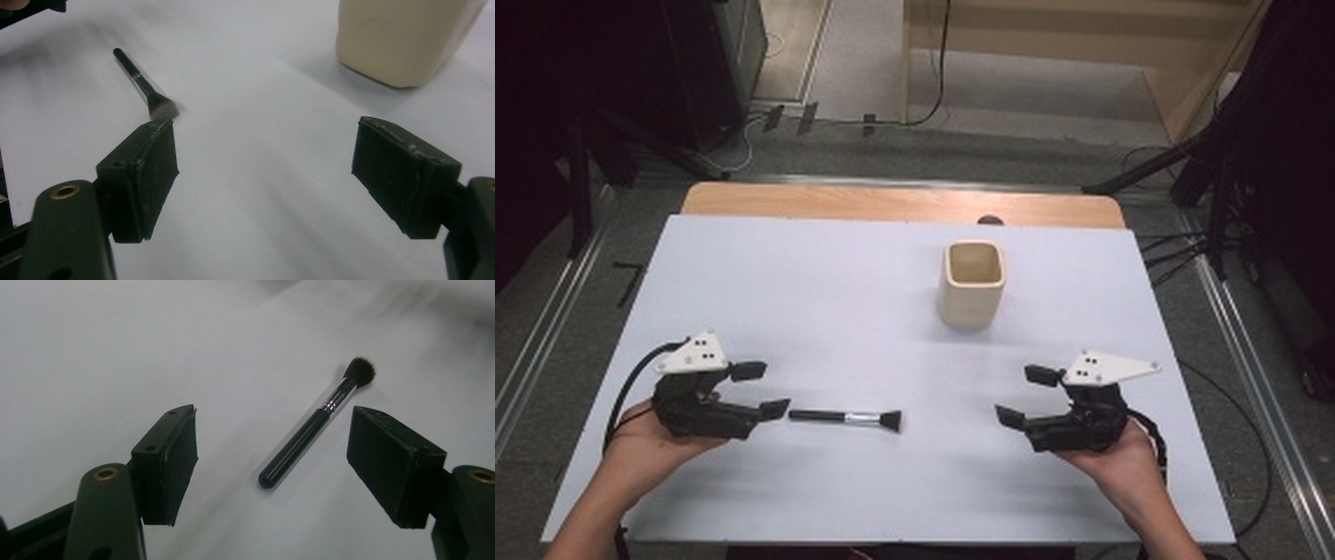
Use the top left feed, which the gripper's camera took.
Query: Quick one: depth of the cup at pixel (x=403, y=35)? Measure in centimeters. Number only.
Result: 17
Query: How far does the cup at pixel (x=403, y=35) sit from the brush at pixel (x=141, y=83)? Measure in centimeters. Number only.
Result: 23
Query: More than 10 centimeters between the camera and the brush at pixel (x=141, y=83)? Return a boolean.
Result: True
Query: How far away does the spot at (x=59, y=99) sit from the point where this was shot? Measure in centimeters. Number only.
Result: 28
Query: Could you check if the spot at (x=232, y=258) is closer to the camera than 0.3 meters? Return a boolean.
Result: True
